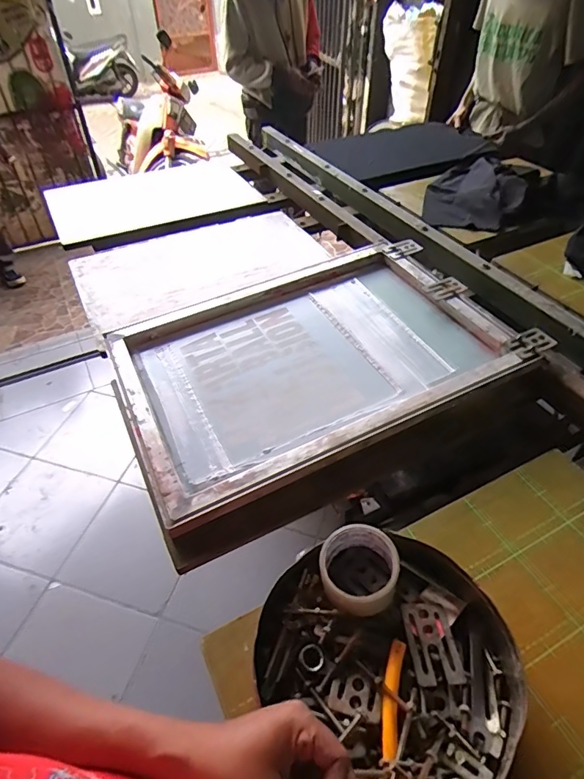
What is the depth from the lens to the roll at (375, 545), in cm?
52.4
